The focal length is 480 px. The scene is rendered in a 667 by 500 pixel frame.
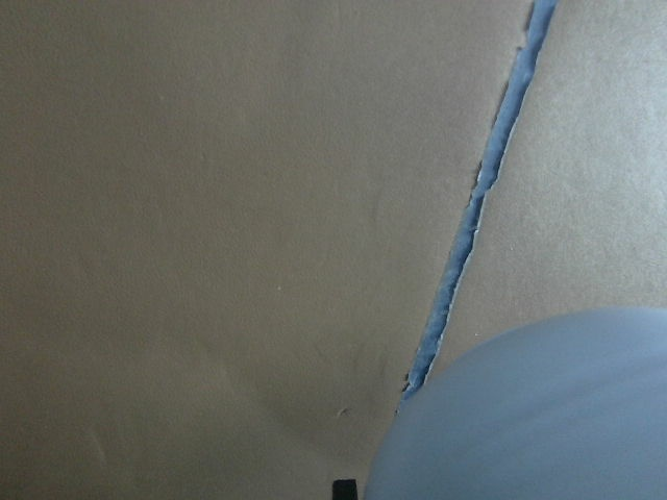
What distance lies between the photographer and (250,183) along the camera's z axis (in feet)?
0.549

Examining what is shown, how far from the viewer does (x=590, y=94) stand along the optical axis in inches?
7.66

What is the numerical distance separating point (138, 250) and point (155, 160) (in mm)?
31

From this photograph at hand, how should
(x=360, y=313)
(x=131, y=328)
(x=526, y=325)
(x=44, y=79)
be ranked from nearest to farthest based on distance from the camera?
(x=44, y=79) < (x=131, y=328) < (x=360, y=313) < (x=526, y=325)

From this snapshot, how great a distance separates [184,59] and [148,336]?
0.308 feet

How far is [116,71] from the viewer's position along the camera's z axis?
0.150 m

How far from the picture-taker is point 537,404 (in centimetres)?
17.4

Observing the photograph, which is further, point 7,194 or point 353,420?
point 353,420

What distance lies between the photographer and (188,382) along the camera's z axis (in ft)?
0.580

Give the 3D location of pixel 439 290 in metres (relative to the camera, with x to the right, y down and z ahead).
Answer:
(0.042, 0.015, 0.195)

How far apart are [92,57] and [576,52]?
0.573 feet

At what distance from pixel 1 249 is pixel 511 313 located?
190 millimetres

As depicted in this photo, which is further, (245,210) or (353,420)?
(353,420)

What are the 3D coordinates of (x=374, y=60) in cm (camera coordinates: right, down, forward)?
(1.4, -6.7, 17.0)

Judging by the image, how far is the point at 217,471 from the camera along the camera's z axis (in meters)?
0.188

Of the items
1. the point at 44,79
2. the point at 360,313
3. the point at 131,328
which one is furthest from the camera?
the point at 360,313

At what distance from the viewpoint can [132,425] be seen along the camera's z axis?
0.175m

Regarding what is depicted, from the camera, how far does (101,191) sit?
0.156 metres

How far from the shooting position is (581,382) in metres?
0.180

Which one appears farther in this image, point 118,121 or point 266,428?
point 266,428

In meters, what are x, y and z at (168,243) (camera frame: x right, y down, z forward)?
(-0.056, -0.003, 0.164)

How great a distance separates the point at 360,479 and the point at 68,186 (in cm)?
15.9

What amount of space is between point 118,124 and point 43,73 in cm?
2.5
